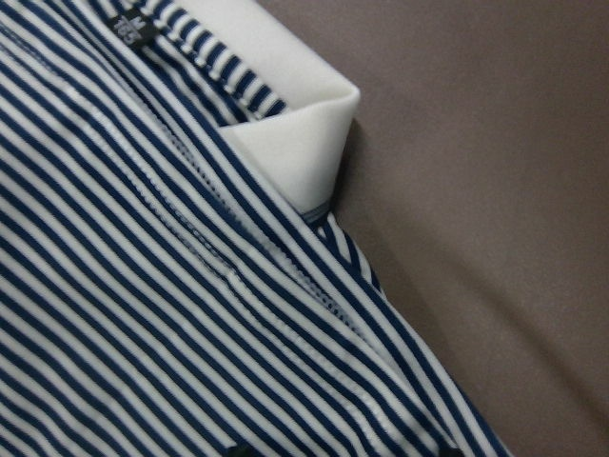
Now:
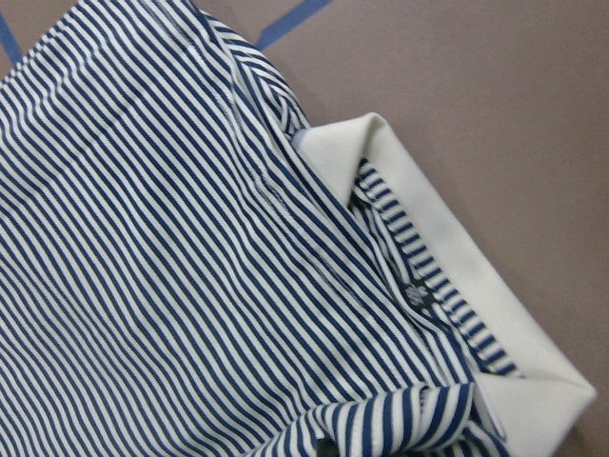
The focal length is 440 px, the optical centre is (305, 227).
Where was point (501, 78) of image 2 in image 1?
out of view
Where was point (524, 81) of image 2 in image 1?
out of view
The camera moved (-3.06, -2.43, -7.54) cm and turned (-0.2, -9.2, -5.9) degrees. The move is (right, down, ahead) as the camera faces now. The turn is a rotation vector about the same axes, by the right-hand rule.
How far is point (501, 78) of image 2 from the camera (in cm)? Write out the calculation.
In image 1: out of view, so can't triangulate
Depth by eye ≈ 22.4 cm
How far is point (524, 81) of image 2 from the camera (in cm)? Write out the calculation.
In image 1: out of view, so can't triangulate
Depth by eye ≈ 22.2 cm
